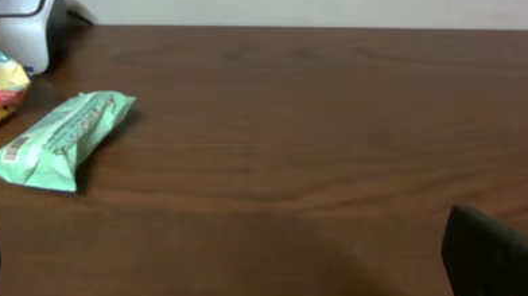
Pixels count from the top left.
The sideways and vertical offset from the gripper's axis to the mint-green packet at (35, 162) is 5.3 inches left and 4.4 inches down.
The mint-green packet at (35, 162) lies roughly 10.6 inches from the fingertips.
